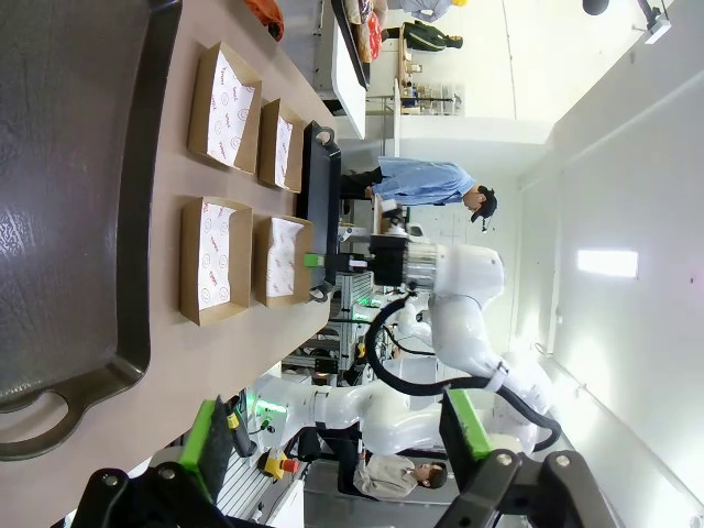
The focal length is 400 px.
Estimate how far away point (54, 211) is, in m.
0.242
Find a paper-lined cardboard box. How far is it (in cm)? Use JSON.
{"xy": [223, 131], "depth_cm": 49.1}
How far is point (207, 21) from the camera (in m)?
0.425
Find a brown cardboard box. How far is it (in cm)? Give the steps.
Location: (243, 217)
Opposite edges: (216, 197), (216, 321)
Size in pixels = 321 - 197 = 124 px
Physical size ≈ 15.7 cm
Distance from the camera = focal length * physical size / size in pixels = 400 * 15.7 / 124 = 50.6 cm
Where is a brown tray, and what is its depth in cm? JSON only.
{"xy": [84, 63], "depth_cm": 24.4}
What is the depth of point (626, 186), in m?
2.561
